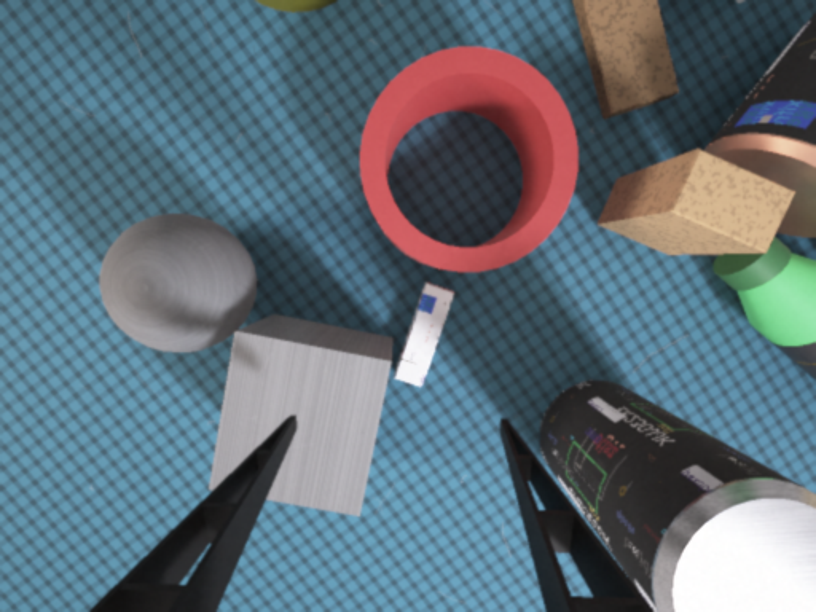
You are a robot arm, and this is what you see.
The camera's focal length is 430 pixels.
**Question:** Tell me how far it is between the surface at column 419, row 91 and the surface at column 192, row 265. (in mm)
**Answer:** 124 millimeters

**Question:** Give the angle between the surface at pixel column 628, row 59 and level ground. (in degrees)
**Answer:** 0°

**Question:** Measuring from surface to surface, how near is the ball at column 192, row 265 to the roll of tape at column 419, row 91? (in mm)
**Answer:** 65 millimeters

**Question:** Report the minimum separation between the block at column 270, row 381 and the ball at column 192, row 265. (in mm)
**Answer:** 5 millimeters

